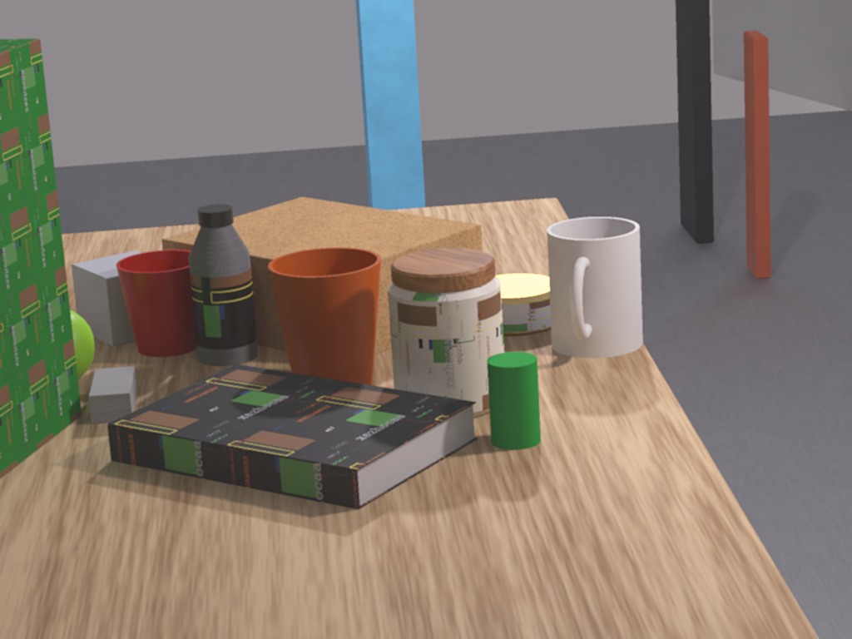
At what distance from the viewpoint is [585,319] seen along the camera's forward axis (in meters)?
1.753

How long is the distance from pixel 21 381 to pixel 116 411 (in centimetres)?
10.3

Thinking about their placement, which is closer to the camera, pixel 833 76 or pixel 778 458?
pixel 778 458

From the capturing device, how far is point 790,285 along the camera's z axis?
15.115ft

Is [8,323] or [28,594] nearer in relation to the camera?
[28,594]

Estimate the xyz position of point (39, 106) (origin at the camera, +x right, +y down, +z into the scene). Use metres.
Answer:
(-0.295, -0.163, 1.607)

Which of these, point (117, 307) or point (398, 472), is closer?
point (398, 472)

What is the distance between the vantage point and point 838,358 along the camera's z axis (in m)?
4.107

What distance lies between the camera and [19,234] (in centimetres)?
158.2

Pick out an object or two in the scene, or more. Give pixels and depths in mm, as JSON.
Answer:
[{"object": "cup", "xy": [329, 310], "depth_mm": 1669}, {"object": "block", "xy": [112, 393], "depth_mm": 1667}]

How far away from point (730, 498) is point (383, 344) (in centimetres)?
45.2

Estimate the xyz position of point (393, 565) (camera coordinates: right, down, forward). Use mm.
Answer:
(-21, 160, 1368)

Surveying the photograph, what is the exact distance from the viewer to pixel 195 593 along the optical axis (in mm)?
1343

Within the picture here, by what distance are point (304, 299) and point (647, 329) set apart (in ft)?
9.025

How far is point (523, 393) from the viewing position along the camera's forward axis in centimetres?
154.9

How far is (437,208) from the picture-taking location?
7.544 feet

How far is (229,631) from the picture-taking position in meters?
1.285

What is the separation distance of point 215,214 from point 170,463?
0.956ft
